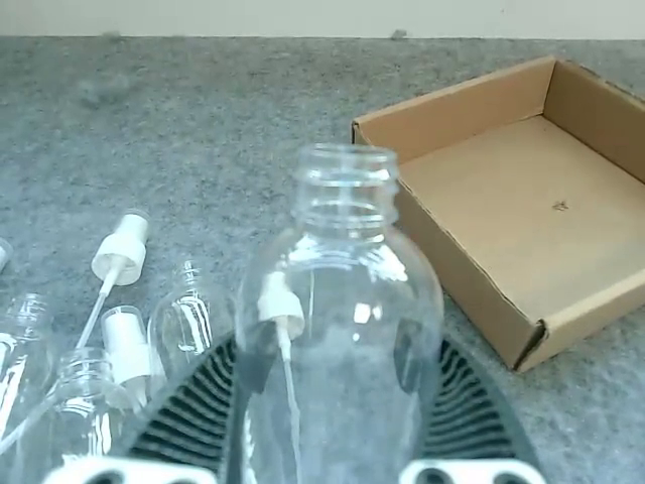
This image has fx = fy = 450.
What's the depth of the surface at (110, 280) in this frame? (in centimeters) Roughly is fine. Around 22 cm.
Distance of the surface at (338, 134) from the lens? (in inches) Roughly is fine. About 12 in from the camera.
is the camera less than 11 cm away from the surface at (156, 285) no
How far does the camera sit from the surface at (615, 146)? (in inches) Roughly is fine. The depth is 11 in.
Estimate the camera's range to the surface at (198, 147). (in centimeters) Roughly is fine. The depth is 31 cm.
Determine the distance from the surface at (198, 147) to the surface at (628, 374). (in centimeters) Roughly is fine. Just about 28 cm.
